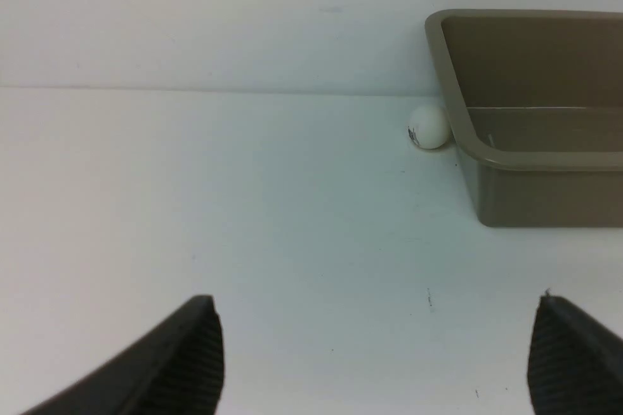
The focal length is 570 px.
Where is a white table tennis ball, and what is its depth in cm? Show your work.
Position in the image: (427, 128)
Endpoints: (422, 105), (433, 148)
Size in the image = sqrt((433 - 422)**2 + (148 - 105)**2) = 44 px
Physical size ~ 4.0 cm
Distance = focal length * physical size / size in the image = 570 * 4.0 / 44 = 51.8 cm
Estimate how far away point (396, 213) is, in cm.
46.1
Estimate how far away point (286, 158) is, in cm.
50.6
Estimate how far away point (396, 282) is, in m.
0.408
